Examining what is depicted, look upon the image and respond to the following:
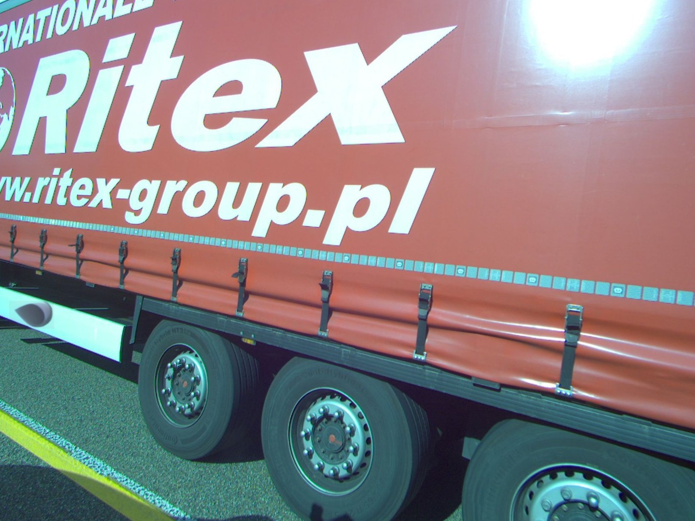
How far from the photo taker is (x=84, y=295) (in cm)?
430

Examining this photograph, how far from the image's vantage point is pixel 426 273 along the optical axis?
216 cm

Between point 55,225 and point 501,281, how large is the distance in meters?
3.98

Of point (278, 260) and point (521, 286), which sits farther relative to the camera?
point (278, 260)

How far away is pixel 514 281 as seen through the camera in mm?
1940

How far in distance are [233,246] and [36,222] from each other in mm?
2761

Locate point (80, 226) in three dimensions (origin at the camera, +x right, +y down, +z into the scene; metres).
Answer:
(-2.35, -0.28, 3.76)

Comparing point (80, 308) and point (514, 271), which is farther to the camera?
point (80, 308)

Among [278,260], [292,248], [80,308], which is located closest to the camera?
[292,248]

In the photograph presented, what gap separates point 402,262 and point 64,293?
4.30 m

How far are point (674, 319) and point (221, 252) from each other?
2.74 m

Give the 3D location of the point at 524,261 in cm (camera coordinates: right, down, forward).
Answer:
(93, 0, 226)

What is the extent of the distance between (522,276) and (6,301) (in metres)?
5.07

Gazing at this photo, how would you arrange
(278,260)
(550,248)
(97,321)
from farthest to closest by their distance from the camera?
(97,321)
(278,260)
(550,248)

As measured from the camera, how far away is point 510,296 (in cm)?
235

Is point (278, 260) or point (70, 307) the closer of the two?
point (278, 260)

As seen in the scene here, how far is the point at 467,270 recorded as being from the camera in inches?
81.0

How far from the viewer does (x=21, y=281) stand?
535 cm

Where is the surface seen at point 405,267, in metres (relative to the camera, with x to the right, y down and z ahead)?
(0.29, 0.03, 2.17)

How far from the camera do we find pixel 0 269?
21.1ft

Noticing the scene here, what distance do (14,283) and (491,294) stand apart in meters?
5.85

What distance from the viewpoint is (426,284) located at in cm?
260

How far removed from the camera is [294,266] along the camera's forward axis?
3.02m
